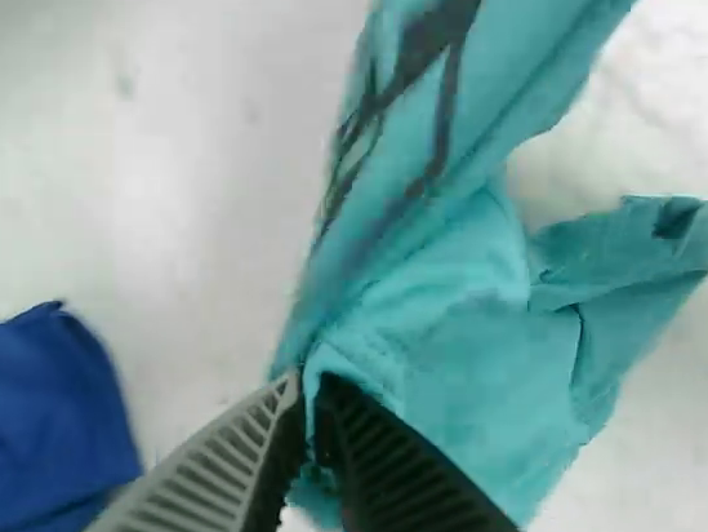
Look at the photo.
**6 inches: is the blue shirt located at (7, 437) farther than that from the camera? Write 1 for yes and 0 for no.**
1

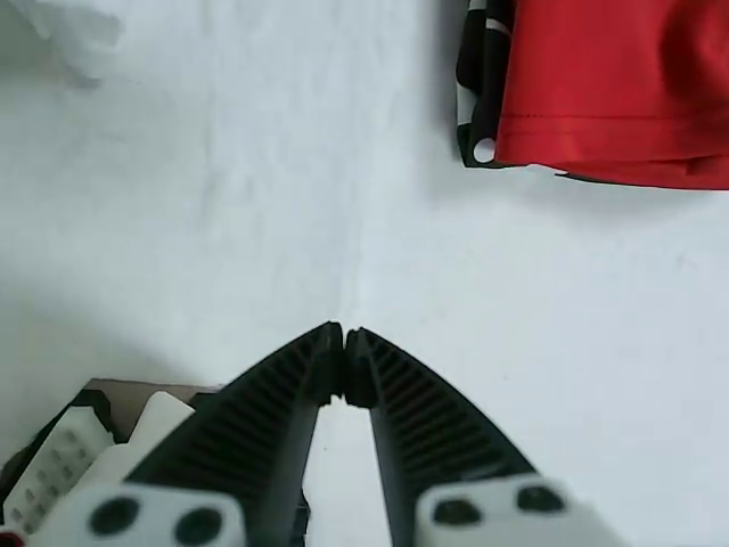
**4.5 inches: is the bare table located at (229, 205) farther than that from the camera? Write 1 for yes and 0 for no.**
1

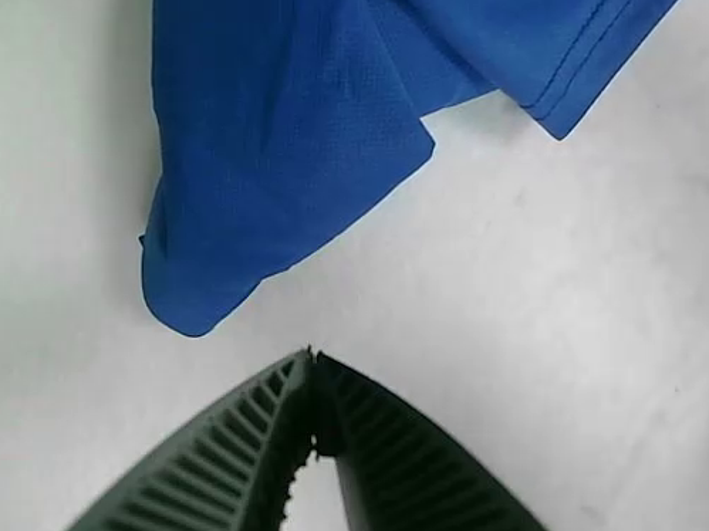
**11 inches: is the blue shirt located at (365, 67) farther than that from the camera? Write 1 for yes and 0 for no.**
0

